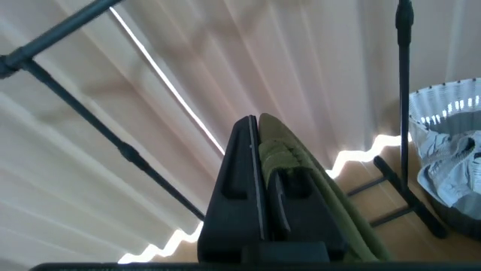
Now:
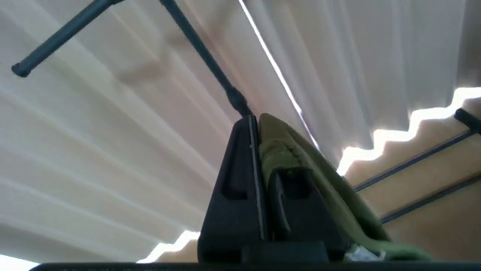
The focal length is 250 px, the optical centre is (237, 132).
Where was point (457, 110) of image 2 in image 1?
[375, 156]
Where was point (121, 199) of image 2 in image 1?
[54, 219]
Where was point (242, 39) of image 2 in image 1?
[157, 89]
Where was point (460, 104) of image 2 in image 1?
[379, 150]
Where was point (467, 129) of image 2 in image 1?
[380, 175]
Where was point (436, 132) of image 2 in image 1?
[356, 174]
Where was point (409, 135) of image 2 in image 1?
[334, 174]
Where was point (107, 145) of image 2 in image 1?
[34, 172]
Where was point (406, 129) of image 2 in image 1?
[330, 168]
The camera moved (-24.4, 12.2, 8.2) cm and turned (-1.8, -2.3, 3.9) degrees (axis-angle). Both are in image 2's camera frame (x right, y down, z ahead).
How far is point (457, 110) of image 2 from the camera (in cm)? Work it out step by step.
Match in image 1: (375, 156)
Lens distortion: small
With the camera's turn undone = (375, 156) rotated by (1.8, 2.3, -3.9) degrees = (389, 139)
Parallax in x = 389 − 457 = -68 px
Pixels from centre = 389 − 237 = 152 px
Depth = (focal length × move right − pixels from centre × move ahead) / parallax = (250 × (-24.4) − 152 × 8.2) / (-68) = (-6100 − 1246.4) / (-68) = -7346.4 / (-68) = 108.0 cm
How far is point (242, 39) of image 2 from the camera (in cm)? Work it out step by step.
Match in image 1: (157, 89)
Lens distortion: small
With the camera's turn undone = (157, 89) rotated by (1.8, 2.3, -3.9) degrees = (165, 87)
Parallax in x = 165 − 242 = -77 px
Pixels from centre = 165 − 237 = -72 px
Depth = (focal length × move right − pixels from centre × move ahead) / parallax = (250 × (-24.4) − (-72) × 8.2) / (-77) = (-6100 − (-590.4)) / (-77) = -5509.6 / (-77) = 71.6 cm
